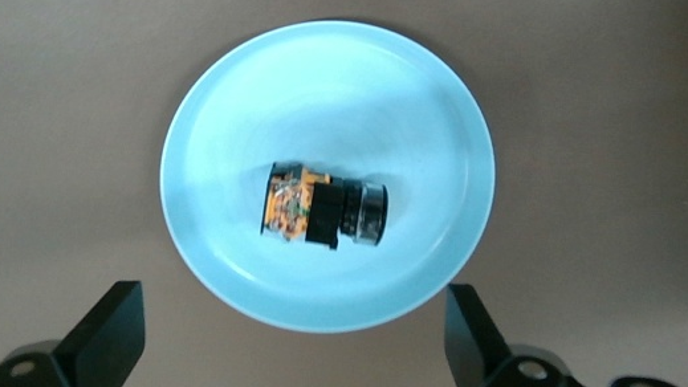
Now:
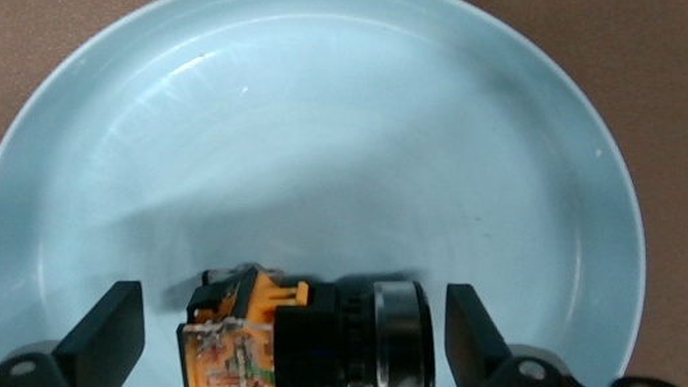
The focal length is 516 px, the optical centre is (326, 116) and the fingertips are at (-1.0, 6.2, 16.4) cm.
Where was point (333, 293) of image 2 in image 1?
[342, 182]
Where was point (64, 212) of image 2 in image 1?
[210, 123]
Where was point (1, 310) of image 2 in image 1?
[171, 168]
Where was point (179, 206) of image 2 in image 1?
[267, 126]
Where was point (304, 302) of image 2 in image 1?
[327, 182]
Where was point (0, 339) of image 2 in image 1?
[168, 183]
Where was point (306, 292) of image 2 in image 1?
[329, 178]
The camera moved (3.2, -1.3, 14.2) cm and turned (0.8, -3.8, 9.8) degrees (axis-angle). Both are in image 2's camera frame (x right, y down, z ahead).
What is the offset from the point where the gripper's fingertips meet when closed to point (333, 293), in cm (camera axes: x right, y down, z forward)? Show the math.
Same point in image 1: (342, 182)
Lens distortion: small
Corrected for the turn = (342, 182) rotated by (-0.8, 3.8, -9.8) degrees = (388, 183)
Parallax in y = 183 - 293 = -110 px
Pixels from centre = 183 - 116 = 67 px
Depth = (focal length * move down - pixels from centre * move ahead) / parallax = (516 * (-1.3) - 67 * 14.2) / (-110) = (-670.8 - 951.4) / (-110) = -1622.2 / (-110) = 14.7 cm
Right of the camera = (x - centre x) * depth / focal length = (333 - 326) * 14.7 / 516 = 0.2 cm
Down from the camera = (y - centre y) * depth / focal length = (293 - 116) * 14.7 / 516 = 5.0 cm
Offset = (right, down, depth) - fingertips = (0.2, 5.0, 14.7) - (-1.0, 6.2, 16.4) = (1.2, -1.2, -1.7) cm
Between the fingers? maybe
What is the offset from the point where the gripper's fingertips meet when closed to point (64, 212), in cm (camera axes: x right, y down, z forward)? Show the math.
Same point in image 1: (210, 123)
Lens distortion: small
Corrected for the turn = (210, 123) rotated by (-0.8, 3.8, -9.8) degrees = (249, 147)
Parallax in x = 249 - 64 = 185 px
Pixels from centre = 249 - 326 = -77 px
Depth = (focal length * move right - pixels from centre * move ahead) / parallax = (516 * 3.2 - (-77) * 14.2) / 185 = (1651.2 - (-1093.4)) / 185 = 2744.6 / 185 = 14.8 cm
Right of the camera = (x - centre x) * depth / focal length = (64 - 326) * 14.8 / 516 = -7.5 cm
Down from the camera = (y - centre y) * depth / focal length = (212 - 116) * 14.8 / 516 = 2.8 cm
Offset = (right, down, depth) - fingertips = (-7.5, 2.8, 14.8) - (-1.0, 6.2, 16.4) = (-6.5, -3.4, -1.6) cm
Between the fingers? no
